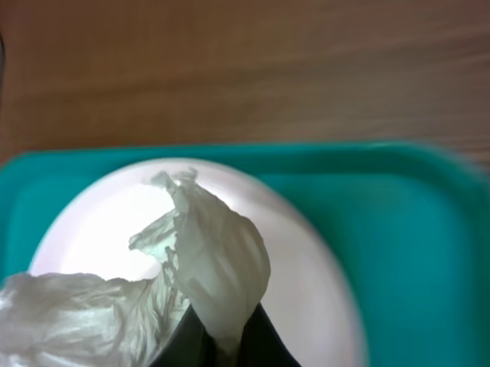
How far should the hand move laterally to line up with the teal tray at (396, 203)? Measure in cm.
Right by 7.6 cm
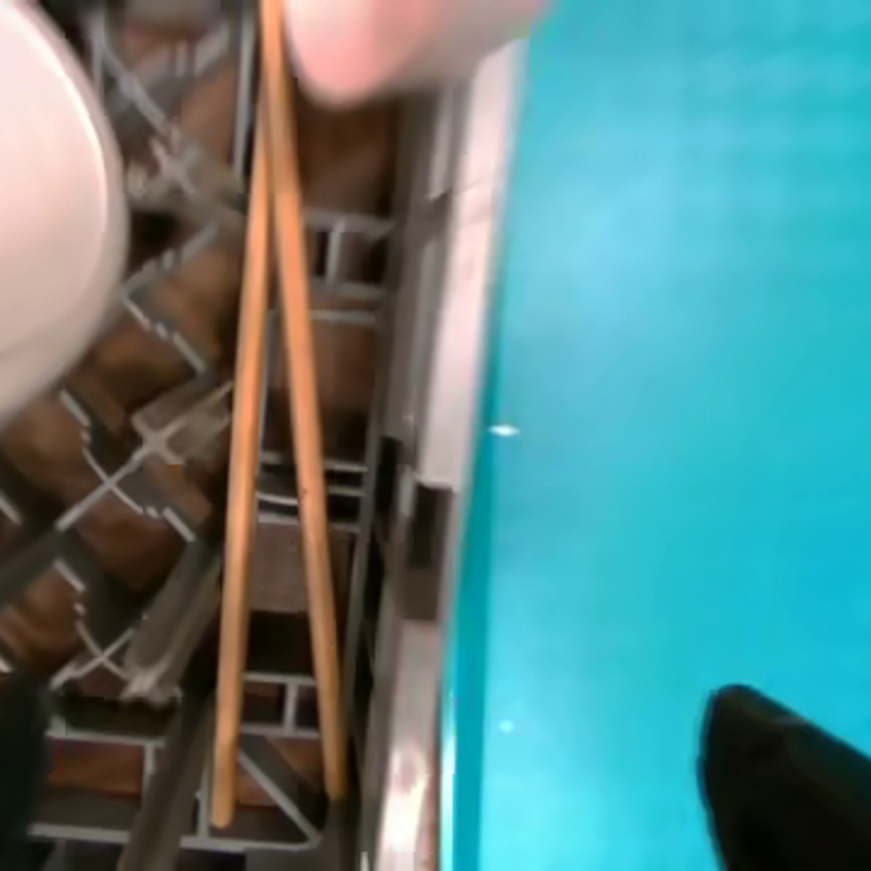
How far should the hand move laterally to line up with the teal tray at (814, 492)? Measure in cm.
Right by 15.0 cm
